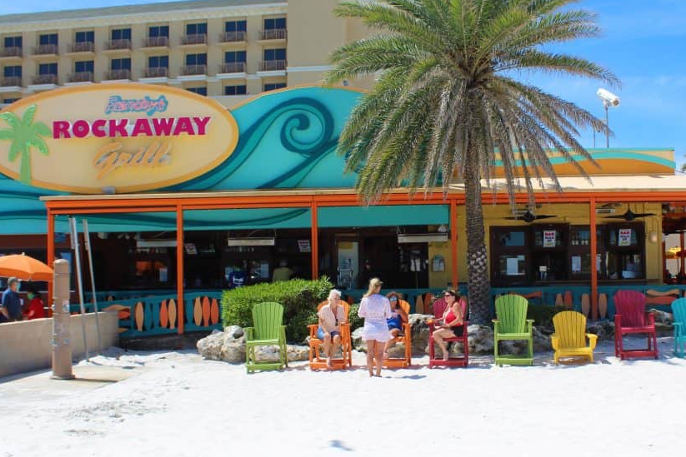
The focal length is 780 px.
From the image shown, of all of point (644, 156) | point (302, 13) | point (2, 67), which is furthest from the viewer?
point (2, 67)

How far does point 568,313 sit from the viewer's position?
38.8ft

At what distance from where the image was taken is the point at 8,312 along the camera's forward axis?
45.2ft

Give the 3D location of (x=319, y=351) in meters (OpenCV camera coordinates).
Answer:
(-0.39, 2.09, 13.21)

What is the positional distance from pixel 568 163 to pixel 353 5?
7.39 m

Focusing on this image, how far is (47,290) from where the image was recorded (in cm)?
1972

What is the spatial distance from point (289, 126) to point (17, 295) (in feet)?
21.4

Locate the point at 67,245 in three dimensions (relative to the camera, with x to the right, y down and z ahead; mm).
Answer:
(-6824, 431, 19531)

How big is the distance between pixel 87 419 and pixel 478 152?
7.62 meters

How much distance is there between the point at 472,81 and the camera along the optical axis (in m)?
13.6

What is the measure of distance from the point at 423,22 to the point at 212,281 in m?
9.97

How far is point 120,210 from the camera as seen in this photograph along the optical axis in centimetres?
1658

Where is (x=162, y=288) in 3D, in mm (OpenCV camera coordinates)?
(-4759, 1578, 20664)

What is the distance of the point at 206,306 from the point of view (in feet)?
52.2

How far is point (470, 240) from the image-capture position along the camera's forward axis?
14.0 meters

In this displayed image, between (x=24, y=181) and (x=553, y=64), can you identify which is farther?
(x=24, y=181)

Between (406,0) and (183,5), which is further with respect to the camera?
(183,5)

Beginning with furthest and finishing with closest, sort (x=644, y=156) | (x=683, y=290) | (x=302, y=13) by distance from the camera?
(x=302, y=13) → (x=644, y=156) → (x=683, y=290)

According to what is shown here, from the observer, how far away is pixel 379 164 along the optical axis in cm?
1398

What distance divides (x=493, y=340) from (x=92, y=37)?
64.8 metres

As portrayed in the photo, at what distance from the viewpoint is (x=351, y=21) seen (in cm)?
6083

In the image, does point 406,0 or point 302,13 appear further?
point 302,13

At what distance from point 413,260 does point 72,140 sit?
8622mm
